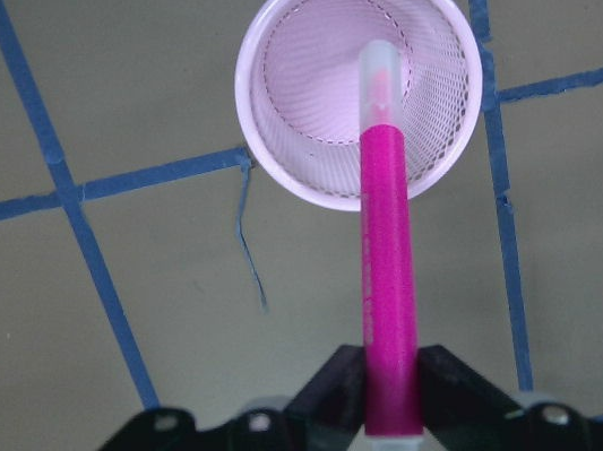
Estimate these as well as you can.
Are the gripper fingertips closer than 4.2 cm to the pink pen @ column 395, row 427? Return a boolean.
true
